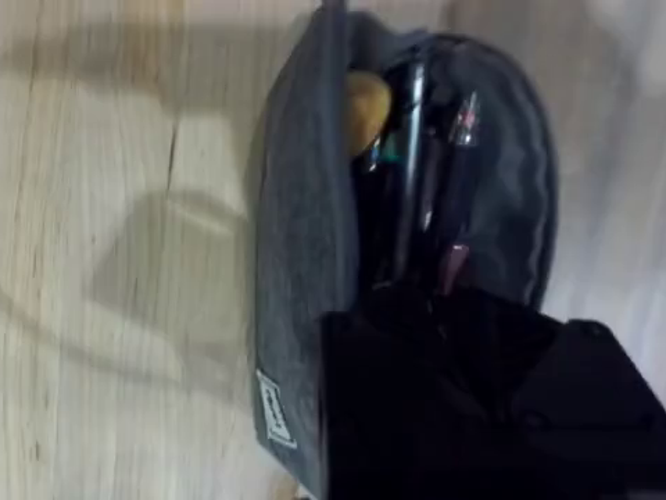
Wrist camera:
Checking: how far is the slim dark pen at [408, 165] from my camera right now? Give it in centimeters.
24

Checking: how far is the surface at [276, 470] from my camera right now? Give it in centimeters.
29

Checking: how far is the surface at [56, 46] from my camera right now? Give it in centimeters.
23

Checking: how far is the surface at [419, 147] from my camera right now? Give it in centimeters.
24

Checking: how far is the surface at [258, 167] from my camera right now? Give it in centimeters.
26

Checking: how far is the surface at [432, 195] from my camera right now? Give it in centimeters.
24

